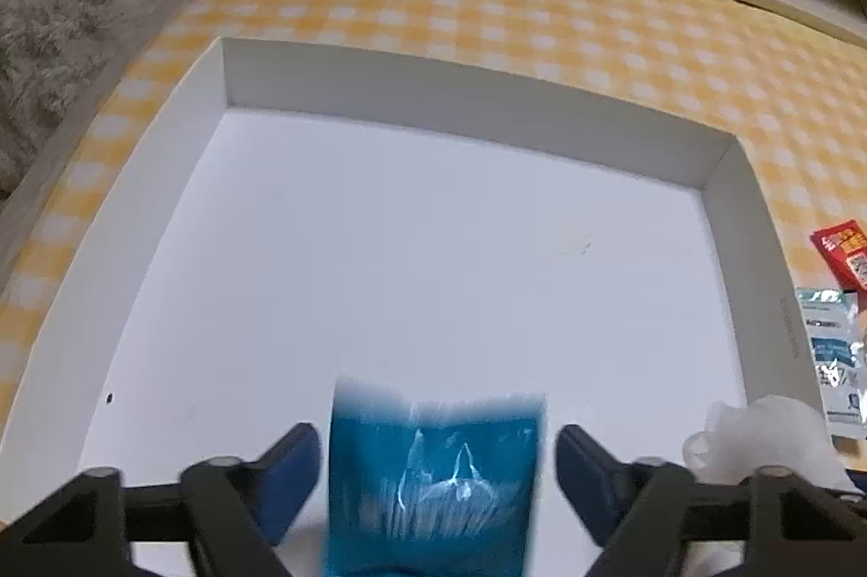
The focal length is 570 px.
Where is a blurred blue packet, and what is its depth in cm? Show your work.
Location: (431, 492)
Edge pixels: (328, 486), (533, 501)
Size in pixels = √((533 - 328)² + (501 - 486)²) = 206 px
True size ≈ 4.9 cm
Distance from the camera = focal length · true size / size in pixels = 570 · 4.9 / 206 = 13.6 cm
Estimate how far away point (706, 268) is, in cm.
30.1
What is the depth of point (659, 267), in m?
0.296
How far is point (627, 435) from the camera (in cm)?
23.9
